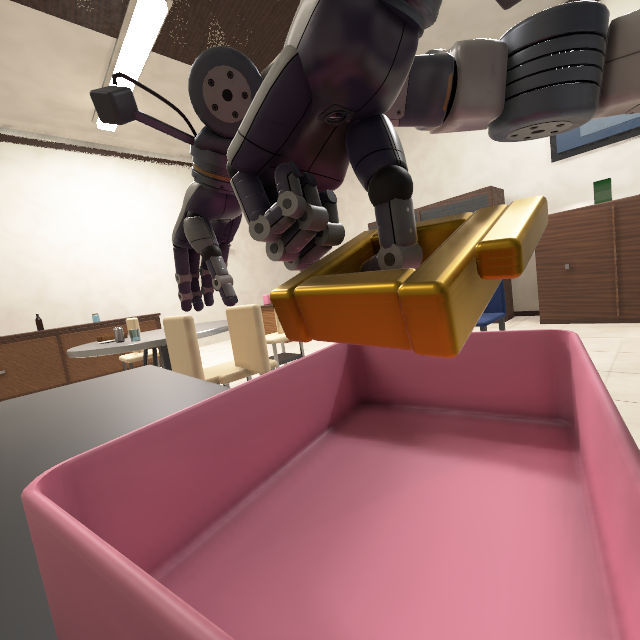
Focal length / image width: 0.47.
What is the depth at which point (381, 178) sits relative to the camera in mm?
154

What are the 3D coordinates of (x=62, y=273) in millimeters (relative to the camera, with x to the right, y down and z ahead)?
(-4494, -812, 5577)

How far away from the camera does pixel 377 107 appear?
159 mm

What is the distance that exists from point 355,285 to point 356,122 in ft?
0.325

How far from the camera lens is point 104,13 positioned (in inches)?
134.62

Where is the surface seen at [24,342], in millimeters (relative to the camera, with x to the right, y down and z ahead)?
(-3896, 297, 4213)

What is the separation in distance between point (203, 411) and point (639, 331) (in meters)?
4.641

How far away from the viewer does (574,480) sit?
306mm

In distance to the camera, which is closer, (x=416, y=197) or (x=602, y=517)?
(x=602, y=517)

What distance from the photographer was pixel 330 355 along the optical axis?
50.7cm

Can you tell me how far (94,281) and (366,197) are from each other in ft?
18.736

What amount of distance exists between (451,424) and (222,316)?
753.6 cm

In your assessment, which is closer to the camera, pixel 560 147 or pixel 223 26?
pixel 223 26

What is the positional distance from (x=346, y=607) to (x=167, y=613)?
168mm

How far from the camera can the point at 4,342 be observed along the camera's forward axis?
4097mm

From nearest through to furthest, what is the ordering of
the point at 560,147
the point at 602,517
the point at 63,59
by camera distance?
the point at 602,517
the point at 63,59
the point at 560,147

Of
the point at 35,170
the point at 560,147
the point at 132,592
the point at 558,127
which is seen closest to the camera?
the point at 132,592

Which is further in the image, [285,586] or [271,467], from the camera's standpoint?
[271,467]

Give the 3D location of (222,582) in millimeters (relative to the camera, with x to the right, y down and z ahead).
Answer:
(-76, 206, 251)

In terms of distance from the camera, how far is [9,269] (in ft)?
16.825

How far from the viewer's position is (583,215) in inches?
153.79

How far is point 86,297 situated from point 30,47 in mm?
3564

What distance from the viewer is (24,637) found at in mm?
238
